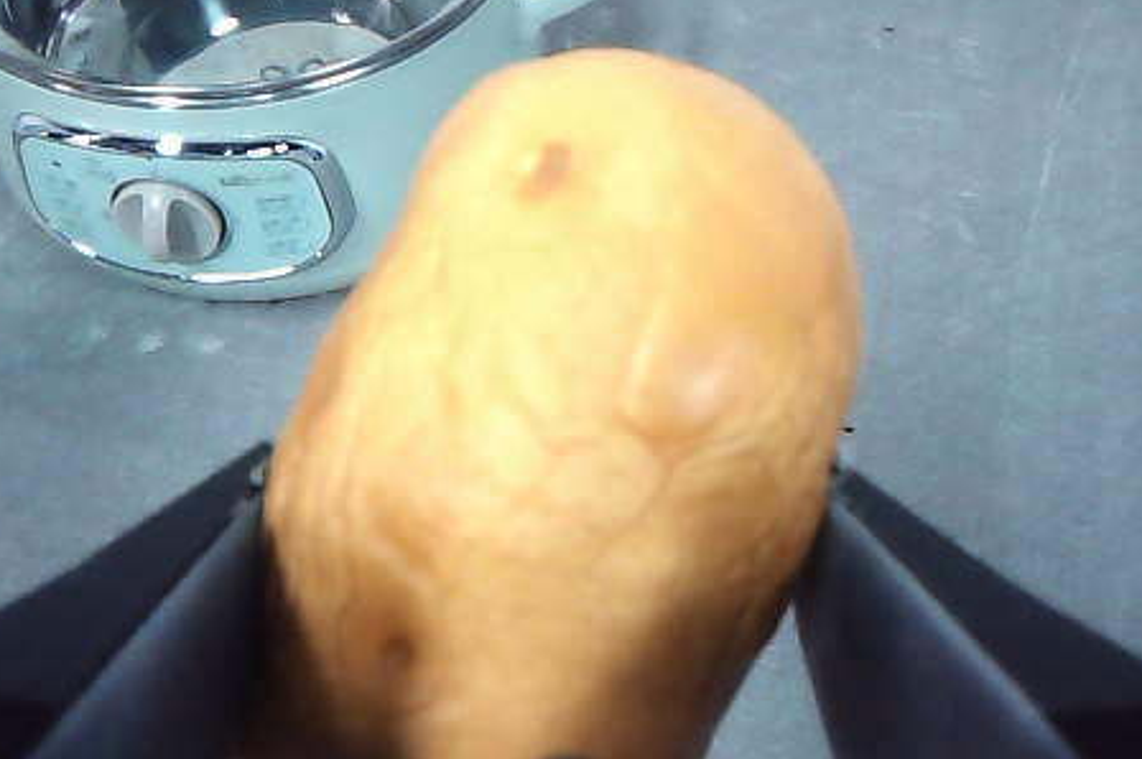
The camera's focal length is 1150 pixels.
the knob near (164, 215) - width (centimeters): 4
